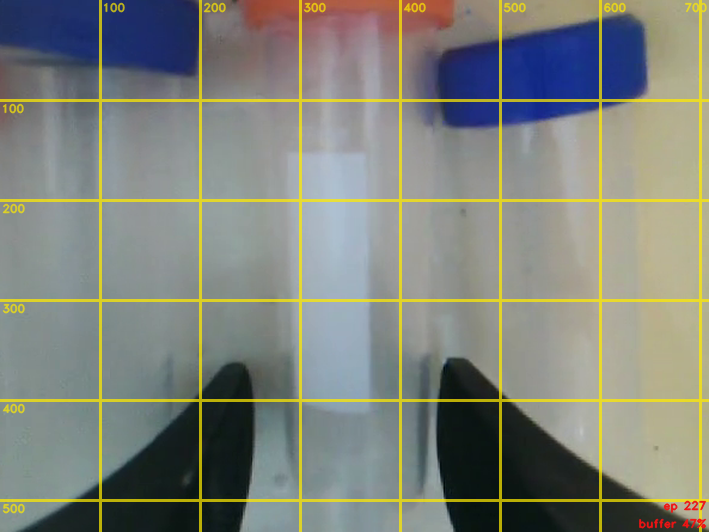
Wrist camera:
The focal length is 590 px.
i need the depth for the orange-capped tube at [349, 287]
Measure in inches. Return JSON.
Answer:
{"answer_in": 4.3}
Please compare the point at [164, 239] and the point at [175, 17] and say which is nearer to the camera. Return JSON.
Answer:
{"answer": "point at [175, 17]"}
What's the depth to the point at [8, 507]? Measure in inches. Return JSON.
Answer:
{"answer_in": 4.8}
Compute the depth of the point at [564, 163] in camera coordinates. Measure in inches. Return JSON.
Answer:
{"answer_in": 4.6}
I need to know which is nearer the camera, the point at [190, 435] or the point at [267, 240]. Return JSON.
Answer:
{"answer": "point at [190, 435]"}
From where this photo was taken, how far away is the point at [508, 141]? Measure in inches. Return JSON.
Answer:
{"answer_in": 4.6}
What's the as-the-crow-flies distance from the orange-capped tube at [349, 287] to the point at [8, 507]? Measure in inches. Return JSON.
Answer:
{"answer_in": 3.3}
